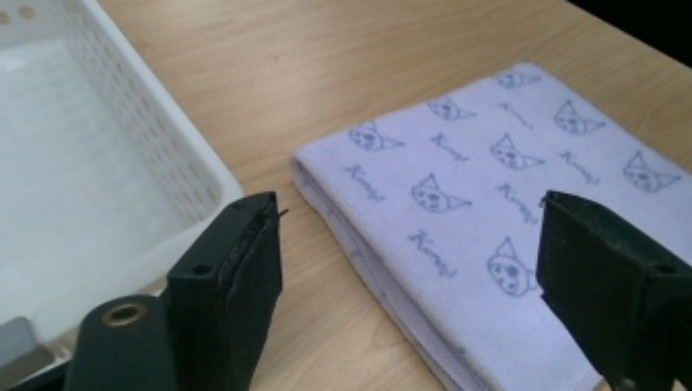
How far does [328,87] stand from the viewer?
32.1 centimetres

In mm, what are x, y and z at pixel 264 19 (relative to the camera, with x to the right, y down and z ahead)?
(-67, -146, 373)

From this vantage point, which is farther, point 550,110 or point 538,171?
point 550,110

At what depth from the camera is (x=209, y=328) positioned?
0.068m

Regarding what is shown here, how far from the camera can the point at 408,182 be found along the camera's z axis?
0.767 ft

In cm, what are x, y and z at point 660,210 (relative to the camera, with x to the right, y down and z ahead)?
(17.1, 0.8, 23.4)

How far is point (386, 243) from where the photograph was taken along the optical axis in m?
0.204

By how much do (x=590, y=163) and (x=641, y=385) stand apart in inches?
8.55

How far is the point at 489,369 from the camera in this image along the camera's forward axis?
0.567ft

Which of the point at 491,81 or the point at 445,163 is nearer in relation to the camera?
the point at 445,163

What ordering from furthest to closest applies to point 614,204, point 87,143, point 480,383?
point 87,143 > point 614,204 > point 480,383

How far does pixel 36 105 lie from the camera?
281mm

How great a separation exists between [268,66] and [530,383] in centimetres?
26.5

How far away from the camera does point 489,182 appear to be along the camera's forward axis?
0.778ft

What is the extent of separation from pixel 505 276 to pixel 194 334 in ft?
0.537

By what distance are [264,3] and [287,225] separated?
23.8cm

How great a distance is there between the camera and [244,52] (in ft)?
1.118

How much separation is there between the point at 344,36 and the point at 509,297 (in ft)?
0.845

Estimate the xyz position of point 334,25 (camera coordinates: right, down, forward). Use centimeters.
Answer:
(-0.9, -14.3, 37.7)

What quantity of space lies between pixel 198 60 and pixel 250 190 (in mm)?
132

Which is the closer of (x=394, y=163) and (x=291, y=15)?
(x=394, y=163)

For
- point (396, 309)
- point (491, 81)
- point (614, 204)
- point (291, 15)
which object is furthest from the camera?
point (291, 15)

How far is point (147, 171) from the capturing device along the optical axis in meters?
0.252
